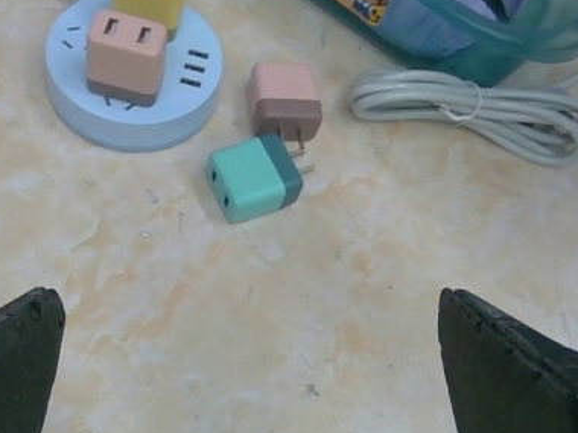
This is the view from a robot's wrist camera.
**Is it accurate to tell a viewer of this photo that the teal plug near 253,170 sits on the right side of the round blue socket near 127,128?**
yes

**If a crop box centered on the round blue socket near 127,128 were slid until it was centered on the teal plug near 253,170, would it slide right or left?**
right

